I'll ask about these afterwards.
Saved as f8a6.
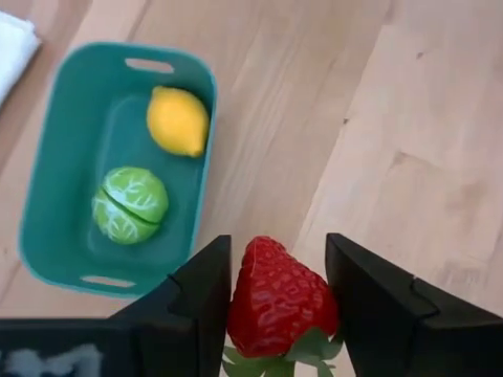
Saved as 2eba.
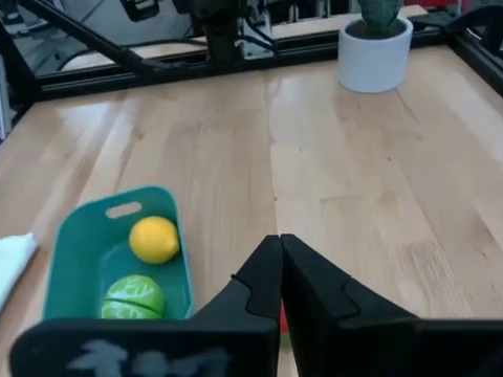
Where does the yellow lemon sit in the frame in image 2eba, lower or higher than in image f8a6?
Lower

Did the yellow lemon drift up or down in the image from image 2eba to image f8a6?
Up

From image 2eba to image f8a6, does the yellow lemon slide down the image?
No

